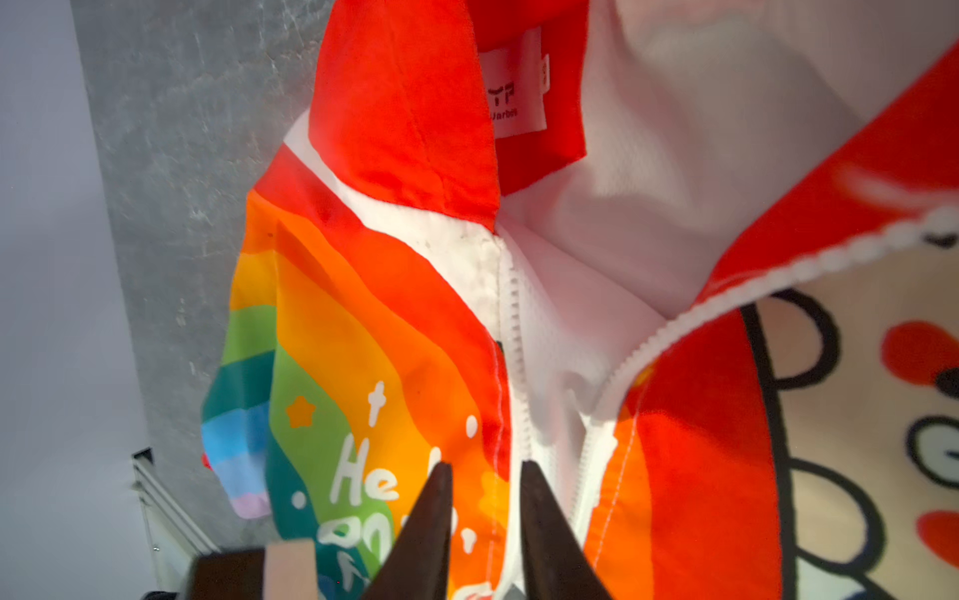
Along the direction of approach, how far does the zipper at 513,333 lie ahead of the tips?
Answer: 4.1 cm
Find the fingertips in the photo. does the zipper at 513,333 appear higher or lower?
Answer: higher
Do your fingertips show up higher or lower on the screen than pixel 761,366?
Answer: lower
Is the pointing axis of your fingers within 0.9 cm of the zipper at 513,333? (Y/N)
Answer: N
